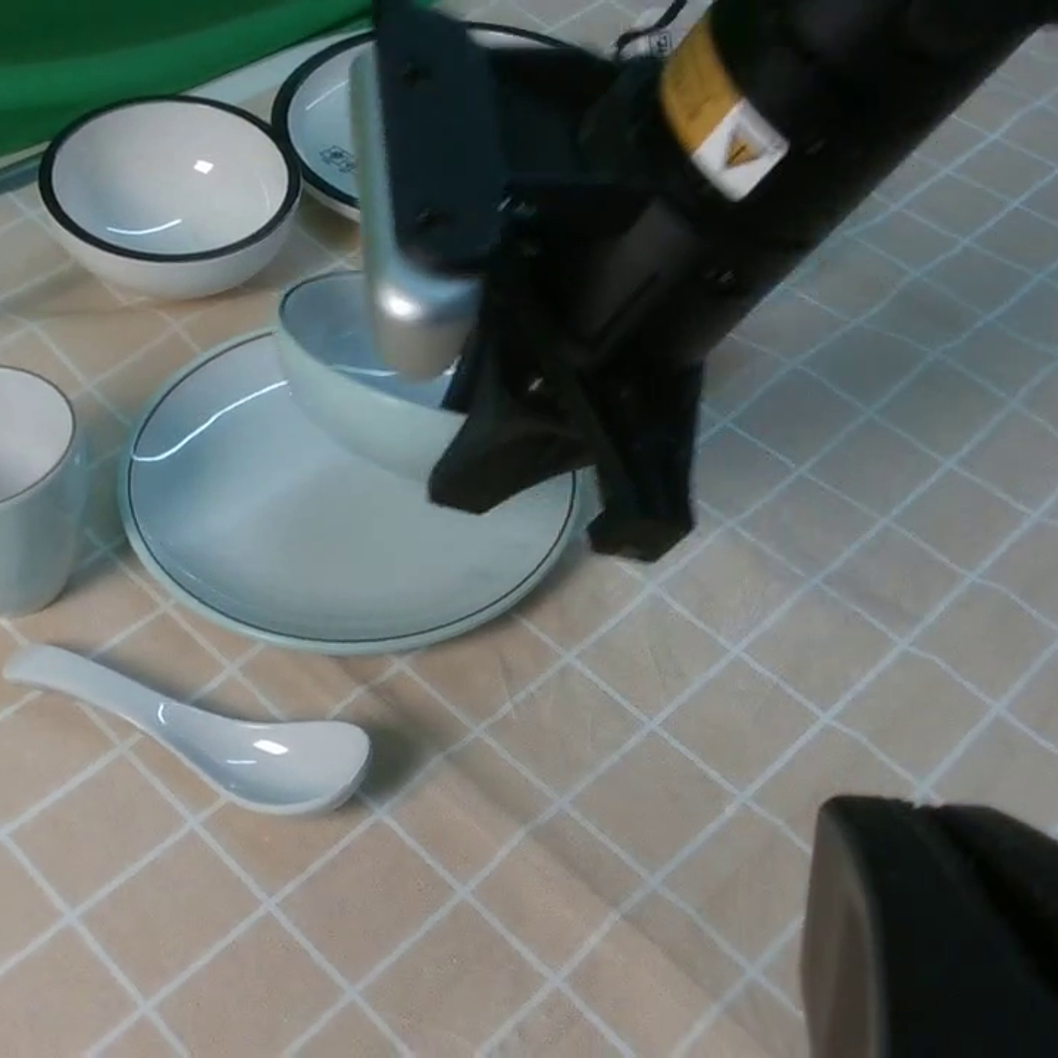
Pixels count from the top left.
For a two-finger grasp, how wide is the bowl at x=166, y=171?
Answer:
4.3 in
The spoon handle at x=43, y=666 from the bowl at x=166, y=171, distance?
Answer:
10.5 in
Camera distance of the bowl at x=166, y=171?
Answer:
24.3 in
